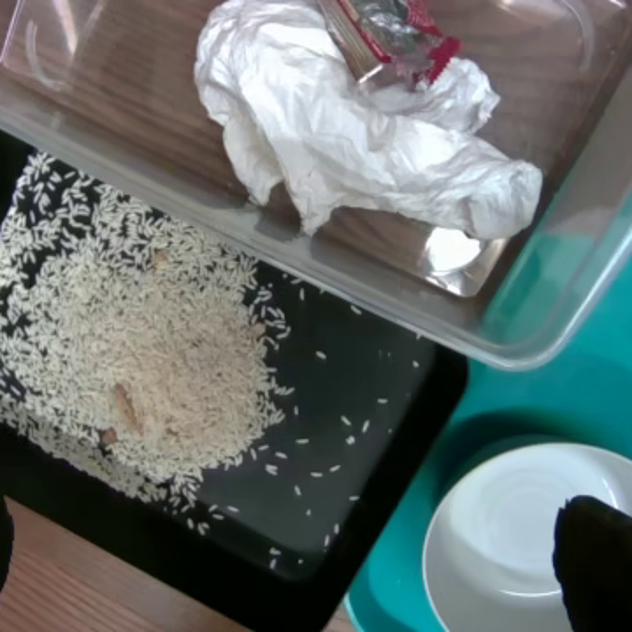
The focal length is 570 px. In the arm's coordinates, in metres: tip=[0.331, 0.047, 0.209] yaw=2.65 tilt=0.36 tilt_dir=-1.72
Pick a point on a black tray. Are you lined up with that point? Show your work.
Black tray: at (287, 597)
Going straight down, the gripper lands at: (334, 333)
Offset right in the image ≈ -0.023 m
Offset up in the image ≈ -0.152 m
Image right, in the arm's axes = (cos(yaw), sin(yaw)) = (cos(2.65), sin(2.65)) = (-0.882, 0.472)
Image up, in the arm's axes = (-sin(yaw), cos(yaw)) = (-0.472, -0.882)
Move = offset right × image right + offset up × image up = -0.023 × (-0.882, 0.472) + (-0.152) × (-0.472, -0.882) = (0.092, 0.123) m
New position = tip + move = (0.331, 0.047) + (0.092, 0.123) = (0.423, 0.170) m
Length of the move = √(0.092² + 0.123²) = 0.154 m
Lined up (within 0.02 m)? 0.154 ≥ 0.02, so no
